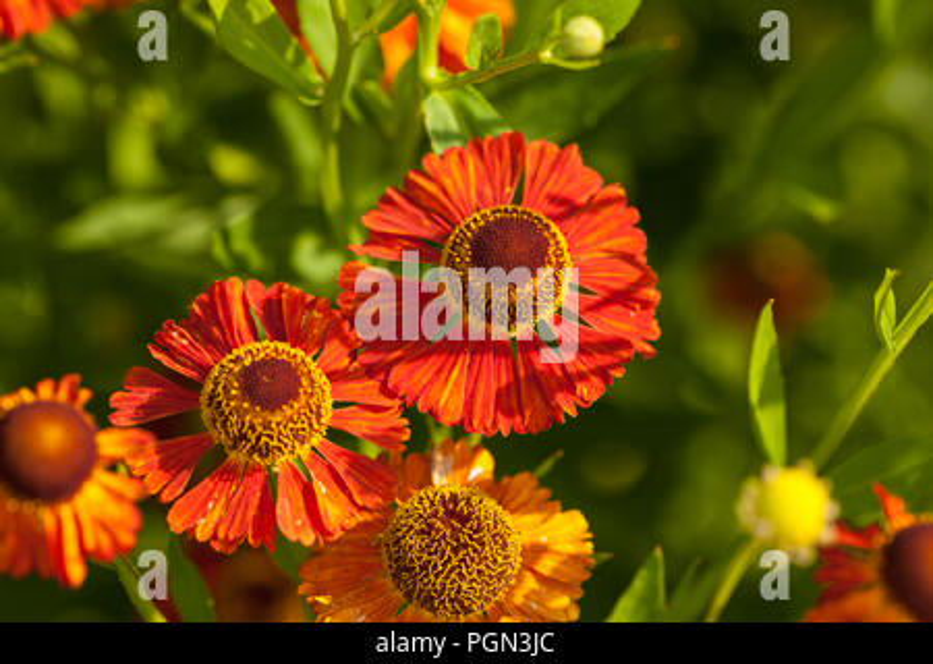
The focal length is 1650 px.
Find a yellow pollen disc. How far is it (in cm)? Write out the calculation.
Position in the image: (450, 550)
Edges: (382, 534), (517, 569)
Span in the image = √((517 - 382)² + (569 - 534)²) = 139 px
True span ≈ 2.1 cm
Depth = focal length · true span / span in the image = 1650 · 2.1 / 139 = 24.9 cm
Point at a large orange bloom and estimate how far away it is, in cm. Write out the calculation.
Position in the image: (506, 237)
Edges: (440, 420), (577, 150)
Span in the image = √((577 - 440)² + (420 - 150)²) = 303 px
True span ≈ 4.5 cm
Depth = focal length · true span / span in the image = 1650 · 4.5 / 303 = 24.5 cm
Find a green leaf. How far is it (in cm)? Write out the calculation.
Position in the image: (768, 389)
Edges: (766, 306), (776, 463)
Span in the image = √((776 - 766)² + (463 - 306)²) = 157 px
True span ≈ 2.3 cm
Depth = focal length · true span / span in the image = 1650 · 2.3 / 157 = 24.2 cm
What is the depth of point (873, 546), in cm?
24.0
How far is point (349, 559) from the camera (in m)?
0.243
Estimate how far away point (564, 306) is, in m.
0.252
